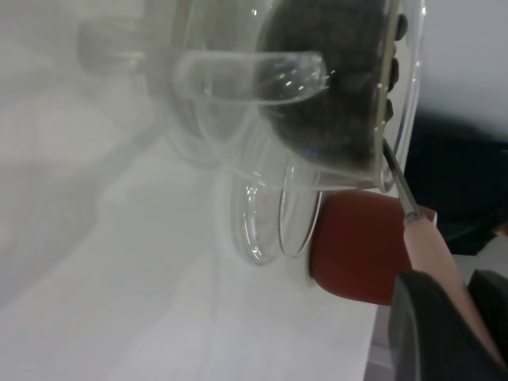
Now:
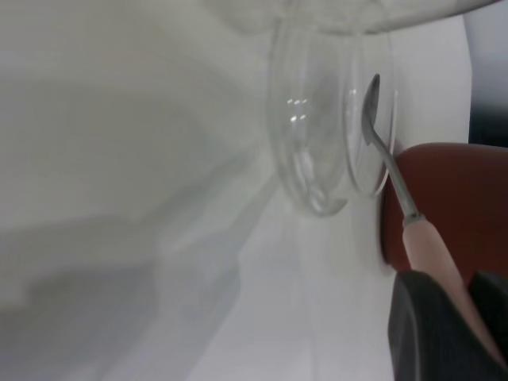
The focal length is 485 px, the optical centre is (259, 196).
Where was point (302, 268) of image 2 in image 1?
[239, 303]
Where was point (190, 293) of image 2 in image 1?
[163, 339]
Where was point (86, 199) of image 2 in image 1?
[111, 303]
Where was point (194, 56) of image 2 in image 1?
[177, 196]
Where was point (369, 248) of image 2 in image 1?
[295, 274]
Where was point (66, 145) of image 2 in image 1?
[104, 278]
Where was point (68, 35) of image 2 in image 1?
[110, 218]
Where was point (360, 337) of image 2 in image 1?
[282, 340]
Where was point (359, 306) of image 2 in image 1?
[283, 318]
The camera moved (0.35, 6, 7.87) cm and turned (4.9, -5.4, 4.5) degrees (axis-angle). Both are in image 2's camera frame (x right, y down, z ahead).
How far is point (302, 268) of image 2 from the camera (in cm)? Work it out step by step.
Same point in image 1: (239, 303)
Lens distortion: small
Without the rotation = (239, 303) rotated by (-4.9, 5.4, -4.5) degrees = (295, 347)
Disparity in y = 347 - 268 = 79 px
Pixels from centre = 347 - 196 = 151 px
Depth = (focal length × move down - pixels from centre × move ahead) / disparity = (485 × 6 - 151 × 7.87) / 79 = (2910 - 1188.37) / 79 = 1721.63 / 79 = 21.8 cm
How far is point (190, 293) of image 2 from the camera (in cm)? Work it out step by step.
Same point in image 1: (163, 339)
Lens distortion: small
Without the rotation = (163, 339) rotated by (-4.9, 5.4, -4.5) degrees = (221, 389)
Disparity in y = 389 - 293 = 96 px
Pixels from centre = 389 - 196 = 193 px
Depth = (focal length × move down - pixels from centre × move ahead) / disparity = (485 × 6 - 193 × 7.87) / 96 = (2910 - 1518.91) / 96 = 1391.09 / 96 = 14.5 cm
